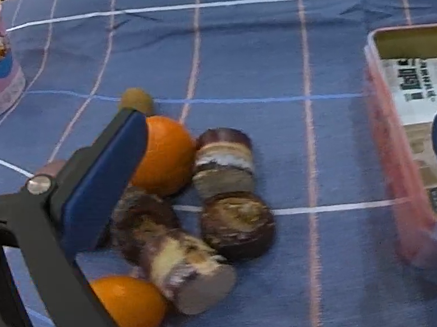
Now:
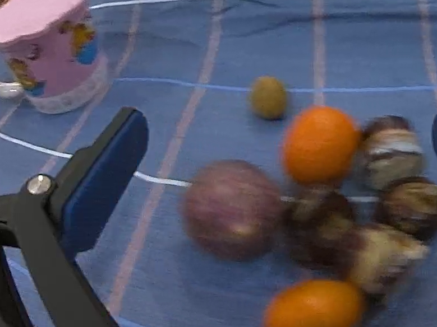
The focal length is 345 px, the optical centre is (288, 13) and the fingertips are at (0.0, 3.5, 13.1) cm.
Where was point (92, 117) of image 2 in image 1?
[2, 125]
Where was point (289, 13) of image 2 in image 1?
[171, 27]
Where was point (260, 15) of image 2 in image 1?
[147, 30]
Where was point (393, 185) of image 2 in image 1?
[217, 198]
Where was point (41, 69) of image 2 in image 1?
out of view
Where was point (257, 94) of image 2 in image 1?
[122, 105]
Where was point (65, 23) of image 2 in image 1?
out of view
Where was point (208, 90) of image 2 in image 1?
[92, 101]
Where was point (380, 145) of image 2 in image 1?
[204, 157]
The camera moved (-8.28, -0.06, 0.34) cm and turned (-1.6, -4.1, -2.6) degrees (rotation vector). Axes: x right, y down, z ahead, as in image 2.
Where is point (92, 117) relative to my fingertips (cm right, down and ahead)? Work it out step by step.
Match in image 1: (2, 125)
Lens distortion: too large to triangulate
Estimated depth ≈ 22.6 cm
Right of the camera ≈ -15.1 cm
Down from the camera ≈ 8.0 cm
From the fingertips = (right, down, depth) − fingertips = (-15.1, 8.0, 22.6) − (0.0, 3.5, 13.1) = (-15.1, 4.5, 9.5) cm
Between the fingers? no
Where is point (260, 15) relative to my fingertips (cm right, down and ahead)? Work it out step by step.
Match in image 1: (147, 30)
Lens distortion: too large to triangulate
Estimated depth ≈ 29.8 cm
Right of the camera = (x − centre x) × depth / focal length = (260 − 288) × 29.8 / 345 = -2.4 cm
Down from the camera = (y − centre y) × depth / focal length = (15 − 13) × 29.8 / 345 = 0.2 cm
From the fingertips = (right, down, depth) − fingertips = (-2.4, 0.2, 29.8) − (0.0, 3.5, 13.1) = (-2.4, -3.3, 16.7) cm
Between the fingers? no
